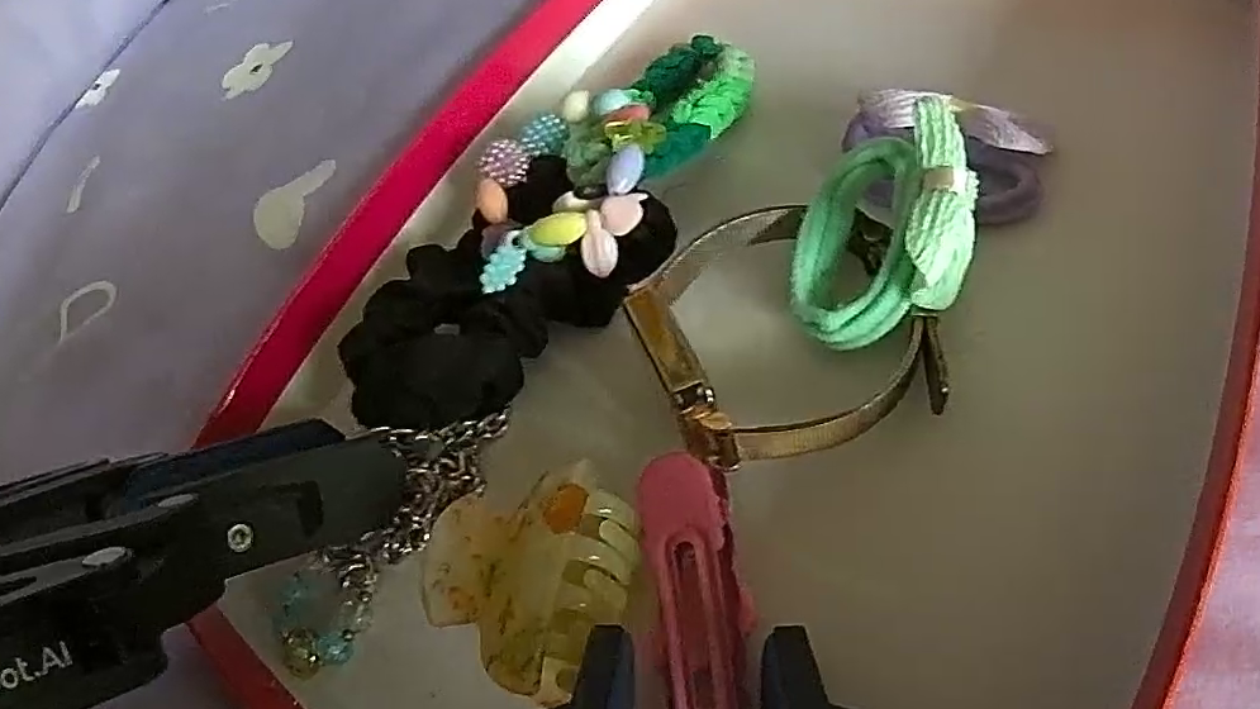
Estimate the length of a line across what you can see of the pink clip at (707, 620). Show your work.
Real span ≈ 1.6 cm
Edges: (660, 625), (753, 616)
Span in the image = sqrt((753 - 660)^2 + (625 - 616)^2) = 93 px
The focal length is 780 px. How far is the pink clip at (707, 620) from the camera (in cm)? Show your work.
Depth = focal length * real span / span in the image = 780 * 1.6 / 93 = 13.4 cm
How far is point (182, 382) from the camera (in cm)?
21.8
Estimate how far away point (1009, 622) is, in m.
0.12
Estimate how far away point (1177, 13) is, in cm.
16.2
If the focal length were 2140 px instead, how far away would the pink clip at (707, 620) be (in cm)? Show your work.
Depth = focal length * real span / span in the image = 2140 * 1.6 / 93 = 36.8 cm
